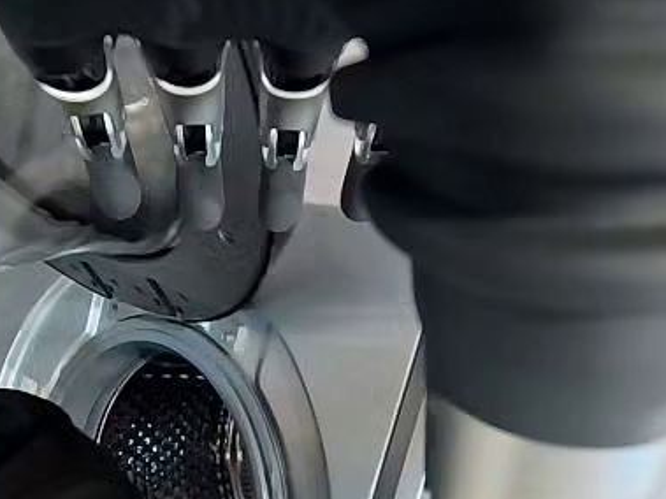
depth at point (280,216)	17.7 cm
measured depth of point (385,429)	35.3 cm
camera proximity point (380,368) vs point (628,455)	Point (628,455)
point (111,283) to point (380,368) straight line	23.5 cm
